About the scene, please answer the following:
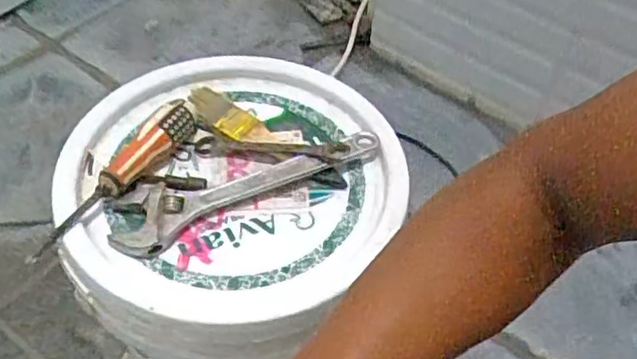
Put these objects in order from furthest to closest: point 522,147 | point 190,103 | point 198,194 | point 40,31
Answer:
point 40,31, point 190,103, point 198,194, point 522,147

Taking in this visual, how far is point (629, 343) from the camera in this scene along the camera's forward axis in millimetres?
817

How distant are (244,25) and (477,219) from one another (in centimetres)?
89.0

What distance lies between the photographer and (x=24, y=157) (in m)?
0.993

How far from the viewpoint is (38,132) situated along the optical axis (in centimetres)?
101.0

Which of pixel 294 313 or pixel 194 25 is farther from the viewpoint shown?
pixel 194 25

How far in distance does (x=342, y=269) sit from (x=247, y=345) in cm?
9.3

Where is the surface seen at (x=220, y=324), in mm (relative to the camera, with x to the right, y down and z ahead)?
(-70, 104, 458)

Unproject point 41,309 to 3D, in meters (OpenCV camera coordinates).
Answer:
(-0.352, 0.166, 0.814)

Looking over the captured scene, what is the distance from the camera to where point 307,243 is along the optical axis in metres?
0.527

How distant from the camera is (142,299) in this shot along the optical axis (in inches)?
18.18

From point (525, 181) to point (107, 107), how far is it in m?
0.384

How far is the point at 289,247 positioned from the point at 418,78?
651 mm

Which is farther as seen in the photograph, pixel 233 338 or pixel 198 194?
pixel 198 194

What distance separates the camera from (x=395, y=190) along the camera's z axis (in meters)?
0.559

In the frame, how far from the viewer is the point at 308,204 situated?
1.824ft

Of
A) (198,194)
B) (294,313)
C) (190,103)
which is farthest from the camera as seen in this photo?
(190,103)

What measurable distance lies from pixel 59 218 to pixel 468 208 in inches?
13.24

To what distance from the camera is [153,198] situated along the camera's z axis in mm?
533

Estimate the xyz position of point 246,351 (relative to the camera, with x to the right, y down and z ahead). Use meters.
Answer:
(-0.055, 0.130, 0.485)

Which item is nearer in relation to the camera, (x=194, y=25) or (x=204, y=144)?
(x=204, y=144)

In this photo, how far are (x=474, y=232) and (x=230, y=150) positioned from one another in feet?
0.909

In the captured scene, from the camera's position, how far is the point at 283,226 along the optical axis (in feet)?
1.771
